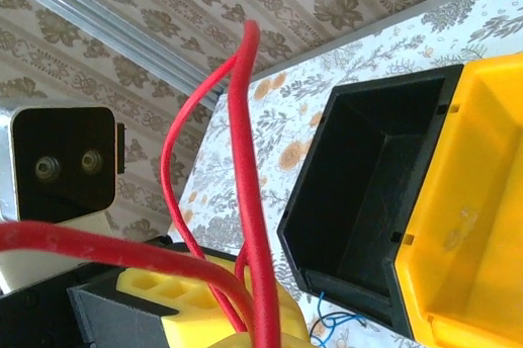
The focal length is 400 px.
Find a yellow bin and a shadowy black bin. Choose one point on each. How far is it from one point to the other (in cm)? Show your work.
Yellow bin: pixel (487, 264), depth ≈ 26.8 cm
Shadowy black bin: pixel (343, 226), depth ≈ 36.4 cm
Offset across the image ≈ 8.0 cm
Depth offset = 36.4 − 26.8 = 9.6 cm
Total distance = √(offset across the image² + depth offset²) = √(8.0² + 9.6²) = 12.5 cm
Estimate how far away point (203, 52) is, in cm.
71.0
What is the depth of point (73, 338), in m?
0.136
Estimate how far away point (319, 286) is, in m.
0.333
